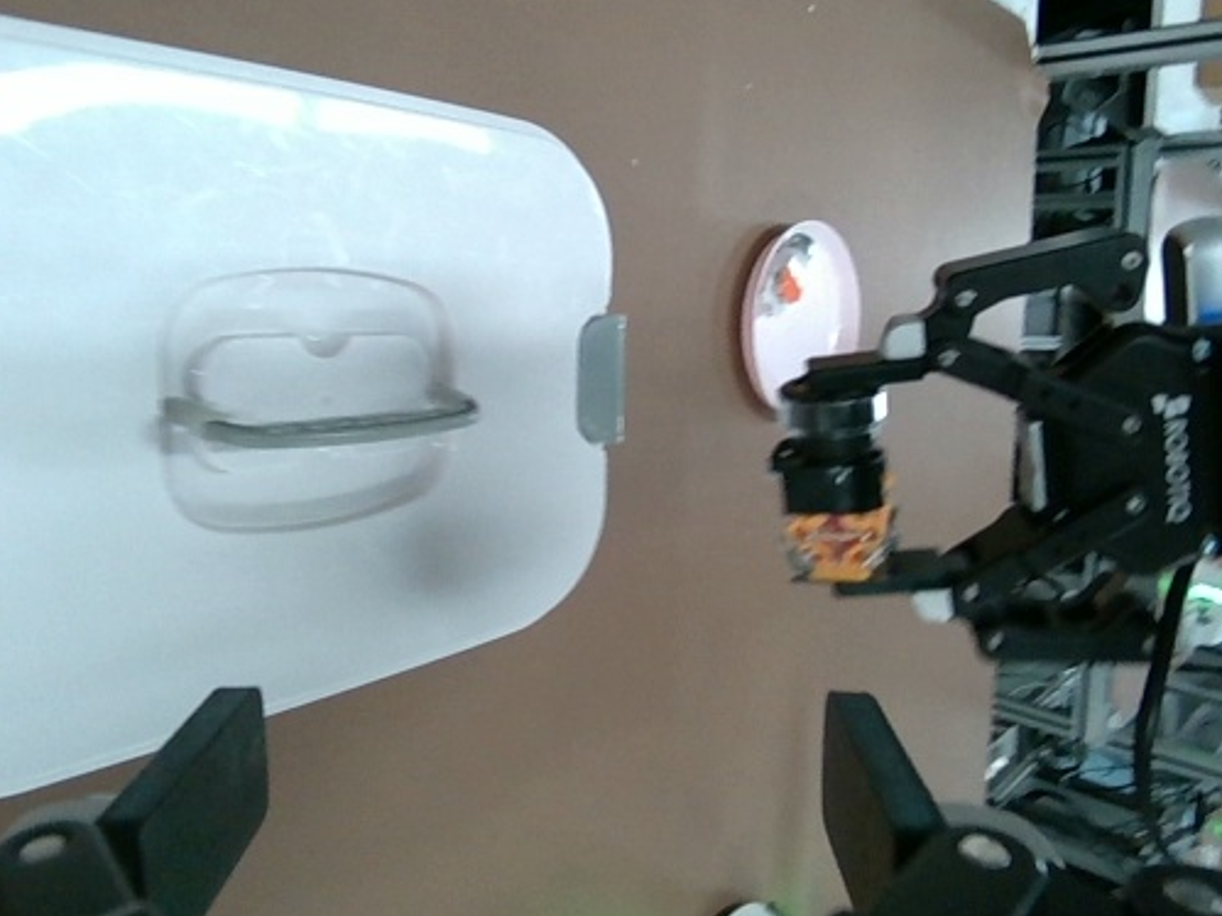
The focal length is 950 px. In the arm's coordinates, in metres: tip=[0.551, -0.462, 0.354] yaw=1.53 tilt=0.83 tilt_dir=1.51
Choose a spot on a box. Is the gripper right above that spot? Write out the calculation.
Box: pixel (33, 593)
Going straight down, the gripper lands at: (97, 545)
Gap right in the picture ≈ -0.020 m
Gap up in the picture ≈ -0.011 m
Picture right, in the arm's axes = (cos(yaw), sin(yaw)) = (cos(1.53), sin(1.53)) = (0.041, 0.999)
Picture up, in the arm's axes = (-sin(yaw), cos(yaw)) = (-0.999, 0.041)
Move = gap right × picture right + gap up × picture up = -0.020 × (0.041, 0.999) + (-0.011) × (-0.999, 0.041) = (0.010, -0.020) m
Target = tip + move = (0.551, -0.462) + (0.010, -0.020) = (0.561, -0.482) m
Length of the move = √(0.010² + (-0.020)²) = 0.022 m
Lined up (within 0.02 m)? 0.022 ≥ 0.02, so no
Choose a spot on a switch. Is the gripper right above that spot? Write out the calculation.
Switch: pixel (831, 510)
Going straight down, the gripper lands at: (97, 545)
Gap right in the picture ≈ 0.168 m
Gap up in the picture ≈ 0.005 m
Picture right, in the arm's axes = (cos(yaw), sin(yaw)) = (cos(1.53), sin(1.53)) = (0.041, 0.999)
Picture up, in the arm's axes = (-sin(yaw), cos(yaw)) = (-0.999, 0.041)
Move = gap right × picture right + gap up × picture up = 0.168 × (0.041, 0.999) + 0.005 × (-0.999, 0.041) = (0.002, 0.168) m
Target = tip + move = (0.551, -0.462) + (0.002, 0.168) = (0.553, -0.294) m
Length of the move = √(0.002² + 0.168²) = 0.168 m
Lined up (within 0.02 m)? 0.168 ≥ 0.02, so no
